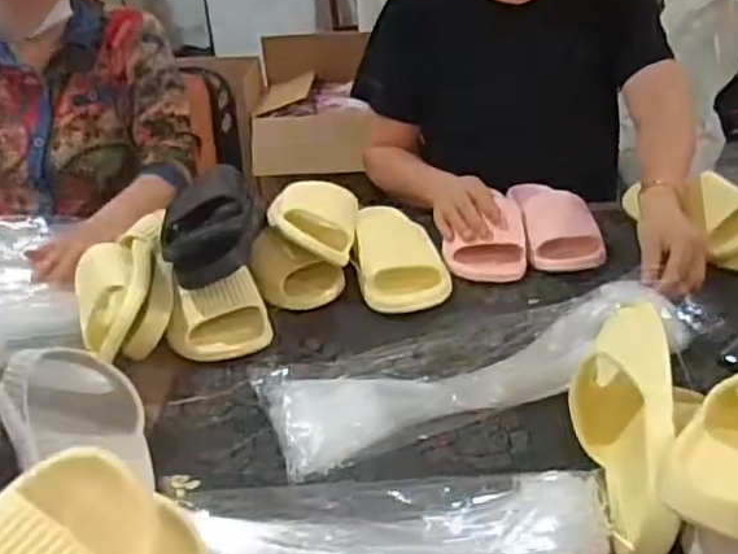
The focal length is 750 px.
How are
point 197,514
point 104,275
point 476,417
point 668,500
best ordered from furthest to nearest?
point 104,275
point 476,417
point 197,514
point 668,500

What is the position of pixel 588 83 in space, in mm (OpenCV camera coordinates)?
(332, -292, 1111)

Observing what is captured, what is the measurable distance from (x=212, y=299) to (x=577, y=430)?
41.8 centimetres

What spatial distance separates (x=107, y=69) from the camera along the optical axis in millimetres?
1249

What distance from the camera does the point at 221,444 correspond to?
2.262 feet

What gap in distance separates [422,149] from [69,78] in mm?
595

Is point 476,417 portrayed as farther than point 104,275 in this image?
No

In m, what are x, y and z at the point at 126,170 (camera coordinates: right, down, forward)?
(-0.410, -0.182, 1.303)

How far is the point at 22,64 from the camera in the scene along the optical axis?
4.058 feet

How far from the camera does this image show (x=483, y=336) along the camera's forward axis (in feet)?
2.637

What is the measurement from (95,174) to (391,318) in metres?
0.664

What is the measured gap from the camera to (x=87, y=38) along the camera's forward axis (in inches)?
49.75

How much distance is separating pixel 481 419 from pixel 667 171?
443mm

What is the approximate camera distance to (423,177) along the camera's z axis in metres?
1.076

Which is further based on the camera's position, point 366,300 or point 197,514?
point 366,300

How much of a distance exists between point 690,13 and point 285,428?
2.225 m

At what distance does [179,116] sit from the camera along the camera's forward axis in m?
1.261

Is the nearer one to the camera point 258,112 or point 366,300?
point 366,300

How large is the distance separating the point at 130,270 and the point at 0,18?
2.196 feet

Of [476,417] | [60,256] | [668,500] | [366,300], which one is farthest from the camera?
[60,256]

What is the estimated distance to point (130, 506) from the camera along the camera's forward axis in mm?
443

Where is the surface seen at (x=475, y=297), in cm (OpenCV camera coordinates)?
(12.8, 2.4, 89.6)

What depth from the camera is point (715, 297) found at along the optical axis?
2.850ft
